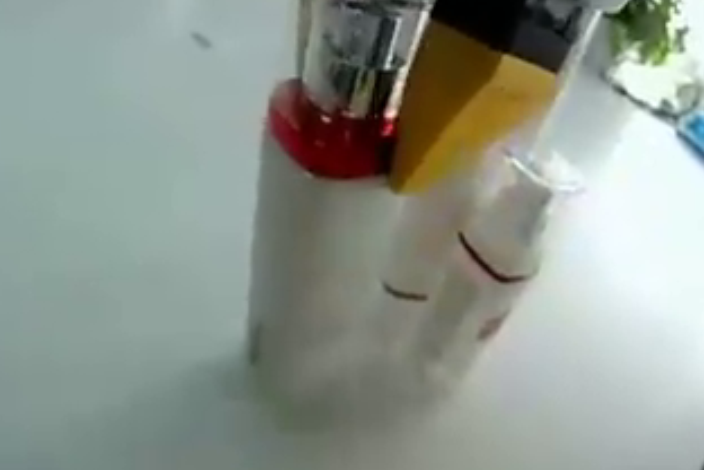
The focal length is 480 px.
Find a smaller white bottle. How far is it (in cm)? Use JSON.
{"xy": [493, 260], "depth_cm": 16.0}
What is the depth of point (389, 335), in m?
0.238
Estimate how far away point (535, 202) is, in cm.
14.4
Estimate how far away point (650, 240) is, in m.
0.381
